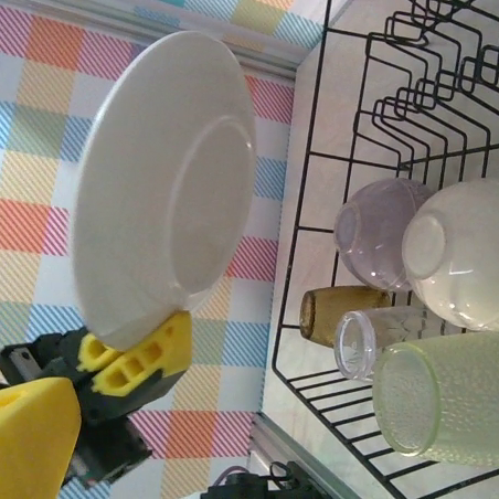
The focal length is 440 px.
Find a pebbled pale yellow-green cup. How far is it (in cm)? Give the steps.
Pixel: (456, 395)
Endpoints: (466, 333), (466, 464)
Apparent size = 464 - 333 = 131 px
True size ≈ 6.5 cm
Distance = focal length * true size / apparent size = 440 * 6.5 / 131 = 21.8 cm
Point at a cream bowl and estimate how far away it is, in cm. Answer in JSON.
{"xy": [478, 251], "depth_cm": 27.5}
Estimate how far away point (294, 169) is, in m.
0.853
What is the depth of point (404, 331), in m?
0.350
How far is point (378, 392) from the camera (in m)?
0.247
